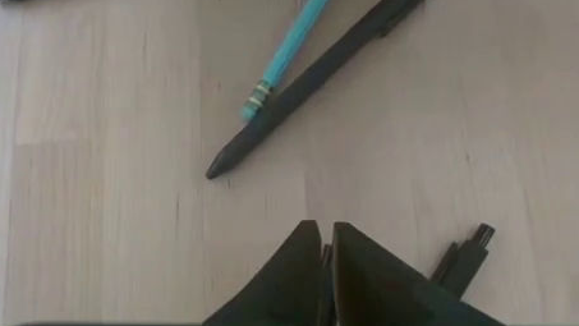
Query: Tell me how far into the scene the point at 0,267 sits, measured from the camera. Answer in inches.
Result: 7.4 in
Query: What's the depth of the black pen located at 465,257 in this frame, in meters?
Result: 0.173 m
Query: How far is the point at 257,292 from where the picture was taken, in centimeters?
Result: 6.9 cm
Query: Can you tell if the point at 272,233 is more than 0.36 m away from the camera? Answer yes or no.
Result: No
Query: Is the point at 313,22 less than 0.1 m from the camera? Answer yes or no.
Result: No
